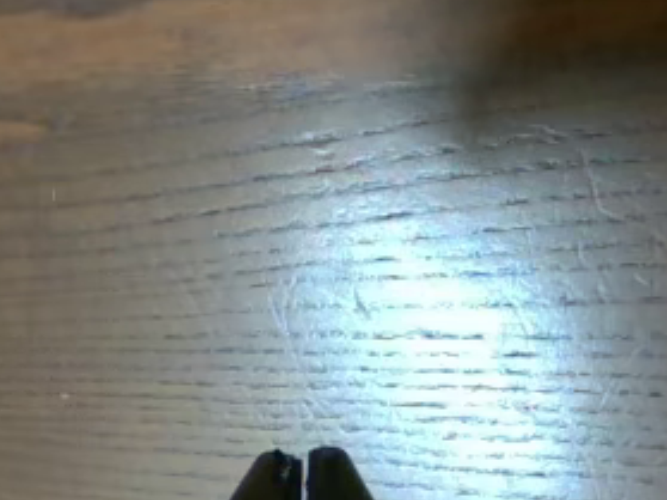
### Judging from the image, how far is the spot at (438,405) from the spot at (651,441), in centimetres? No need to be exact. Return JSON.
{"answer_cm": 4}

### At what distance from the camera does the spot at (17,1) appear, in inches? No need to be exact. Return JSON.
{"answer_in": 5}

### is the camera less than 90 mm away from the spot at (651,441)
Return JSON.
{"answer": false}

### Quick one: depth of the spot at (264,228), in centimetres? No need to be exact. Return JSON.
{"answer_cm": 14}

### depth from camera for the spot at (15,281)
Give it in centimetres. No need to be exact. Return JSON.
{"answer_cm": 17}

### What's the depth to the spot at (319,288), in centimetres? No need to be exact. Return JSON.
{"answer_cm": 14}

